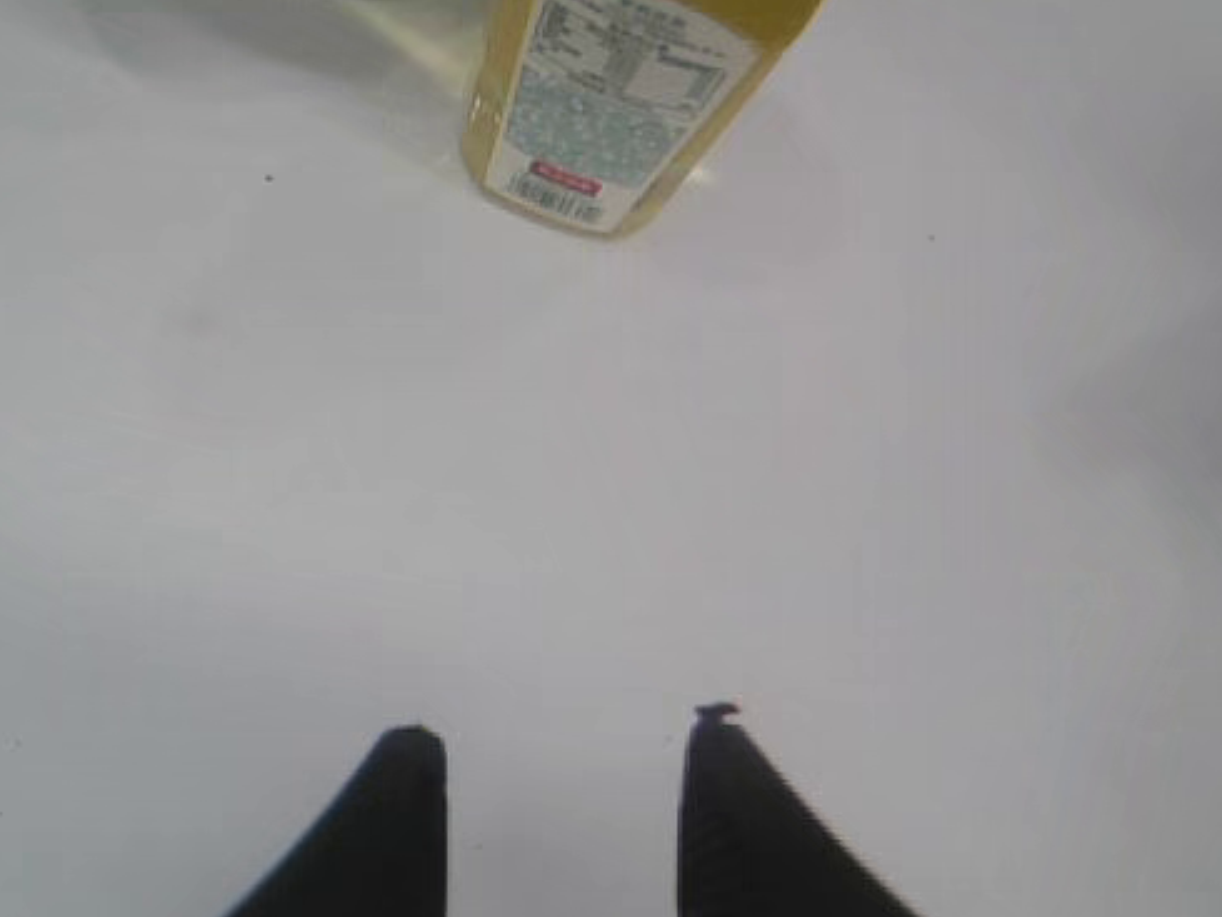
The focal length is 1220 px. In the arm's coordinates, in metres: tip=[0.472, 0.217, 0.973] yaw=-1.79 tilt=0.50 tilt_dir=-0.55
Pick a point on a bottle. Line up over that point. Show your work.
Bottle: pixel (630, 58)
Going straight down, the gripper lands at: (416, 693)
Gap right in the image ≈ 0.032 m
Gap up in the image ≈ 0.128 m
Image right, in the arm's axes = (cos(yaw), sin(yaw)) = (cos(-1.79), sin(-1.79)) = (-0.217, -0.976)
Image up, in the arm's axes = (-sin(yaw), cos(yaw)) = (0.976, -0.217)
Move = gap right · image right + gap up · image up = 0.032 · (-0.217, -0.976) + 0.128 · (0.976, -0.217) = (0.118, -0.059) m
Target = tip + move = (0.472, 0.217) + (0.118, -0.059) = (0.590, 0.158) m
Distance to move = √(0.118² + (-0.059)²) = 0.132 m
Already lined up (within 0.02 m)? 0.132 ≥ 0.02, so no
